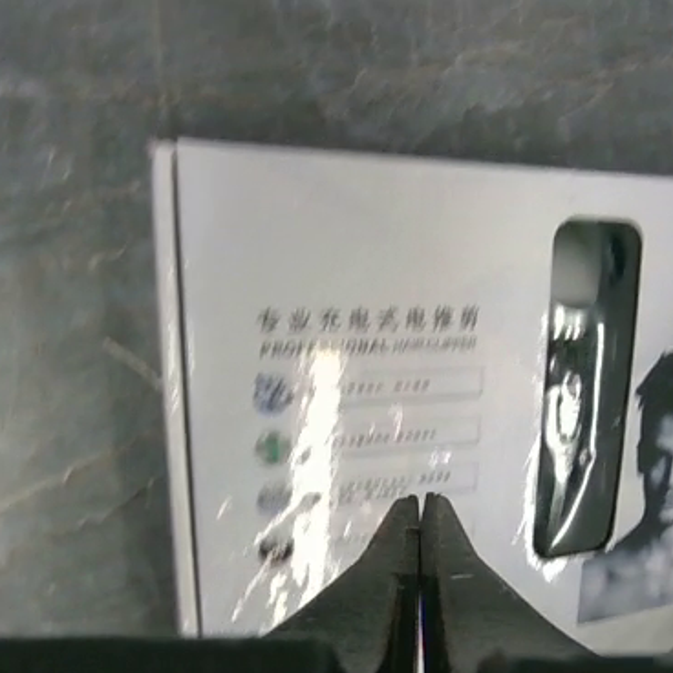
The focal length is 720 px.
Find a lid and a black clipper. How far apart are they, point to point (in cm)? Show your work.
Lid: pixel (346, 255), depth ≈ 25.4 cm
Black clipper: pixel (589, 392), depth ≈ 31.2 cm
Difference in the image plane ≈ 10.9 cm
Depth difference = 31.2 − 25.4 = 5.8 cm
Straight-line distance = √(difference in the image plane² + depth difference²) = √(10.9² + 5.8²) = 12.3 cm
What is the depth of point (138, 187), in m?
0.276
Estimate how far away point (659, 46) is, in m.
0.354
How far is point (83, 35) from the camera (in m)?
0.257
